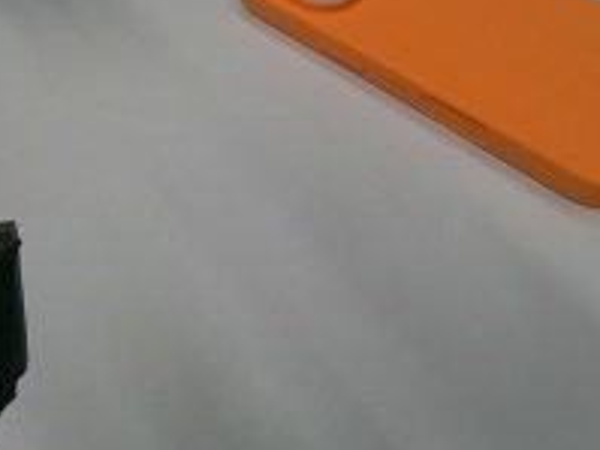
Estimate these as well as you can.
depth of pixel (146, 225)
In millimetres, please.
185 mm
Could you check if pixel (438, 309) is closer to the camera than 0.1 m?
no
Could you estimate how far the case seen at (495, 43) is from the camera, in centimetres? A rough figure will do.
21 cm
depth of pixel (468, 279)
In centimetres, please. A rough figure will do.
17 cm
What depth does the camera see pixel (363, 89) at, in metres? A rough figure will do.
0.21 m
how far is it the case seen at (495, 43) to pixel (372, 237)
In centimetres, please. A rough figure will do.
8 cm
